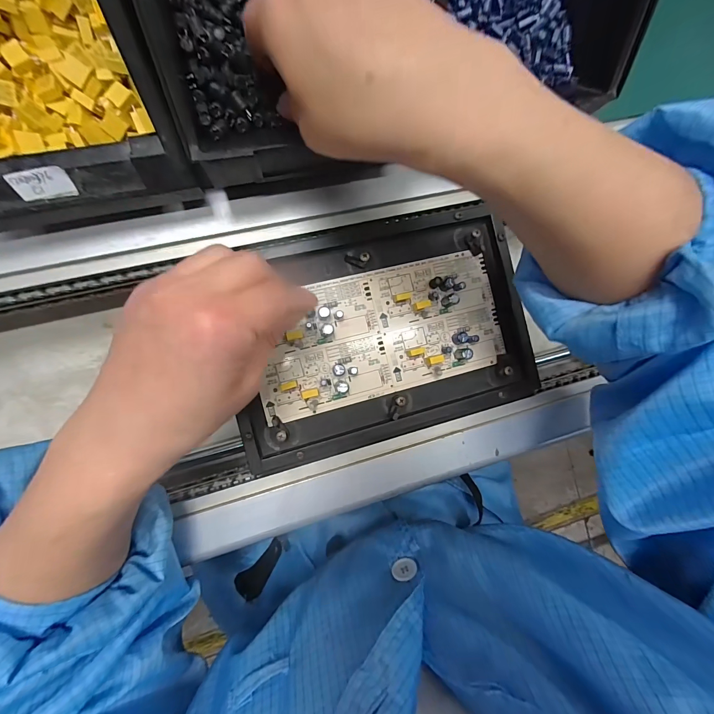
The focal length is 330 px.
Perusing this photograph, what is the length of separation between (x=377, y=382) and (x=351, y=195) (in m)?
0.158

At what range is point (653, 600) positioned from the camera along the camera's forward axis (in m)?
0.192

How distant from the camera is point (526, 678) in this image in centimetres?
17.4

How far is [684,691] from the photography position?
0.144 metres

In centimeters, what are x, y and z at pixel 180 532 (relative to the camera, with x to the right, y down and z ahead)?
(-13.2, 13.1, 24.6)

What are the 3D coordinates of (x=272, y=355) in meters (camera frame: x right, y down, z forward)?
(-0.068, -0.002, 0.267)

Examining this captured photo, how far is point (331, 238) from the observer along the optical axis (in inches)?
10.97

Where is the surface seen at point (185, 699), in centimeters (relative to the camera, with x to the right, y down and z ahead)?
(-11.7, 23.3, 22.4)

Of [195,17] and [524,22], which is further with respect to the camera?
[524,22]

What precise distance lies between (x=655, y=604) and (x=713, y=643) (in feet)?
0.092

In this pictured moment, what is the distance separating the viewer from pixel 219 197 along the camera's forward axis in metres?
0.254

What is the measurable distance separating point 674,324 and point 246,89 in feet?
0.873

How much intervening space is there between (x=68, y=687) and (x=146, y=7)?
33.8cm

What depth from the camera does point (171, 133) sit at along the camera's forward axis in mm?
196

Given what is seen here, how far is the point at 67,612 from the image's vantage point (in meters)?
0.168

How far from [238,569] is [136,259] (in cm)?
36.6

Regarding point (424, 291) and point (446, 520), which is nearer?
point (424, 291)

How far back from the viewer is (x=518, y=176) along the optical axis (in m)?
0.137

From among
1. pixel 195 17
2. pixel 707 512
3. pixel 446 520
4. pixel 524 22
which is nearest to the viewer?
pixel 707 512

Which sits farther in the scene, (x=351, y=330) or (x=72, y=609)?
(x=351, y=330)

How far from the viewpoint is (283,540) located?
41.3cm

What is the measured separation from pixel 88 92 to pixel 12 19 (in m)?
0.049

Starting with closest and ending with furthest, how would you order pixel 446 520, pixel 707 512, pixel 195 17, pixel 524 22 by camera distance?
1. pixel 707 512
2. pixel 195 17
3. pixel 524 22
4. pixel 446 520
